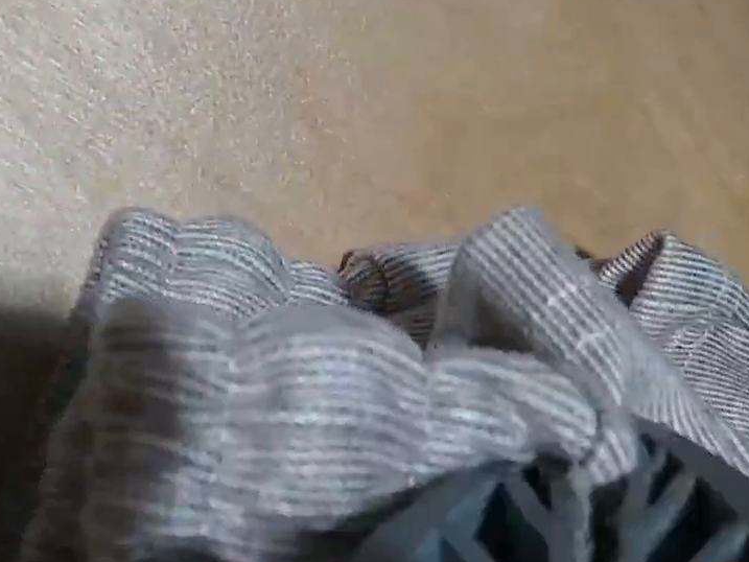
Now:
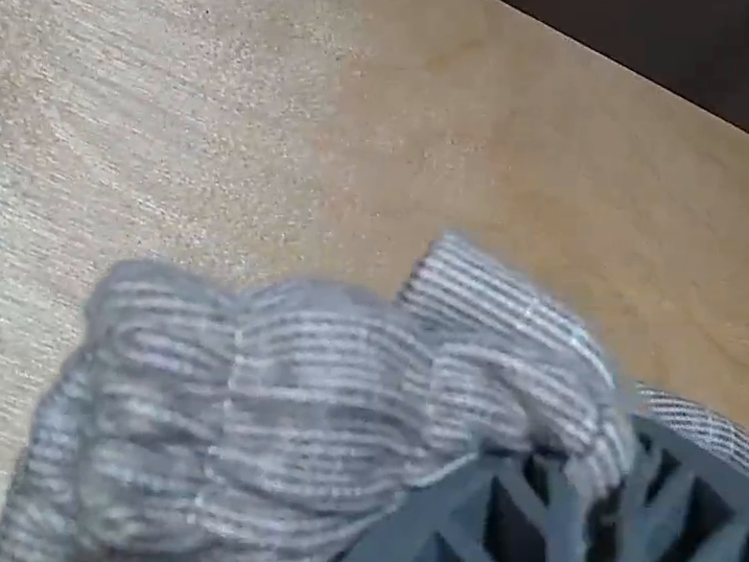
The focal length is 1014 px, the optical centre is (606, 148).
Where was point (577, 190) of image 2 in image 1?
[630, 24]
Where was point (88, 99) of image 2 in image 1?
out of view
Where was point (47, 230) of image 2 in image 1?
out of view
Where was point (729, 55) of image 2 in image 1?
out of view
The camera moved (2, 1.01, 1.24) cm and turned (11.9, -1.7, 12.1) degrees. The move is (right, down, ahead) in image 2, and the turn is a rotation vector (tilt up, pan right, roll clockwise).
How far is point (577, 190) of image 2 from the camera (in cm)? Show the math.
Same point in image 1: (630, 24)
Lens distortion: small
Without the rotation = (630, 24) rotated by (-11.9, 1.7, -12.1) degrees = (656, 228)
Parallax in x = 656 − 577 = 79 px
Pixels from centre = 656 − 606 = 50 px
Depth = (focal length × move right − pixels from centre × move ahead) ÷ parallax = (1014 × 2 − 50 × 1.24) ÷ 79 = (2028 − 62) ÷ 79 = 1966 ÷ 79 = 24.9 cm
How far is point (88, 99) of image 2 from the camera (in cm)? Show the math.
Same point in image 1: out of view, so can't triangulate
Depth by eye ≈ 19.0 cm
